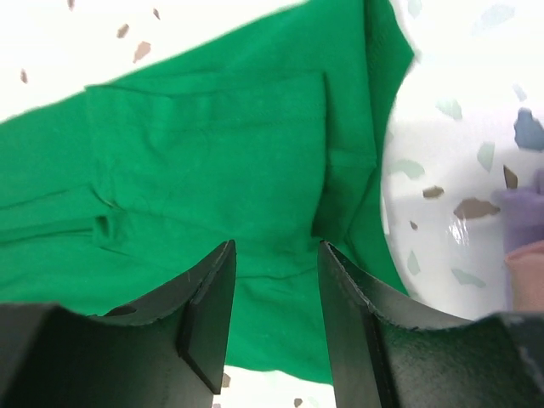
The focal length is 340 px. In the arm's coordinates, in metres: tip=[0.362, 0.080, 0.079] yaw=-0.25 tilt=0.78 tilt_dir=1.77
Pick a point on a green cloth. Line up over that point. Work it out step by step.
Green cloth: pixel (246, 139)
Spot straight below the gripper: (306, 227)
Error right in the image ≈ -0.038 m
Error up in the image ≈ 0.048 m
Image right, in the arm's axes = (cos(yaw), sin(yaw)) = (cos(-0.25), sin(-0.25)) = (0.969, -0.247)
Image up, in the arm's axes = (-sin(yaw), cos(yaw)) = (0.247, 0.969)
Move = error right * image right + error up * image up = -0.038 * (0.969, -0.247) + 0.048 * (0.247, 0.969) = (-0.025, 0.056) m
Target = tip + move = (0.362, 0.080) + (-0.025, 0.056) = (0.337, 0.136) m
Distance to move = sqrt((-0.025)^2 + 0.056^2) = 0.061 m
Lined up already (within 0.02 m)? 0.061 >= 0.02, so no
